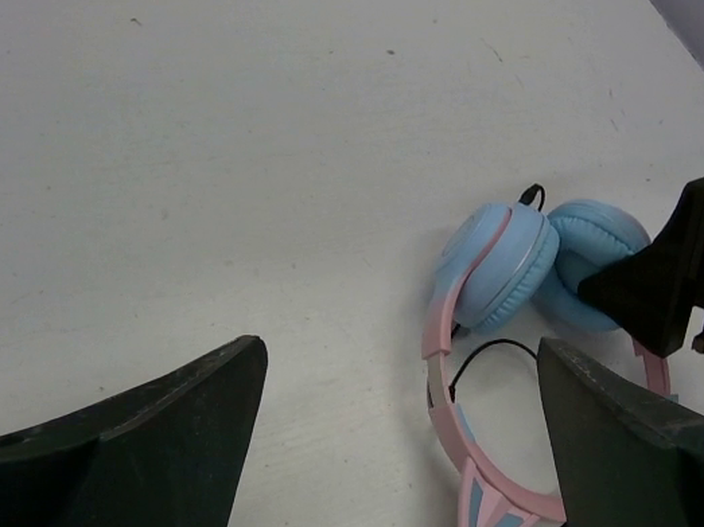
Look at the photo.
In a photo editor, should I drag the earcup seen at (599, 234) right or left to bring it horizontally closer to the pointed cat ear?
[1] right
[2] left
[2] left
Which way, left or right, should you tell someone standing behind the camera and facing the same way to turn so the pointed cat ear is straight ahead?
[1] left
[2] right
[2] right
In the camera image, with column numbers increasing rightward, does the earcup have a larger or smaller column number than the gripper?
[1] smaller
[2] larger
[2] larger
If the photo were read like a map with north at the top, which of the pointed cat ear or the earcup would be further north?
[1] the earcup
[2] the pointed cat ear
[1] the earcup
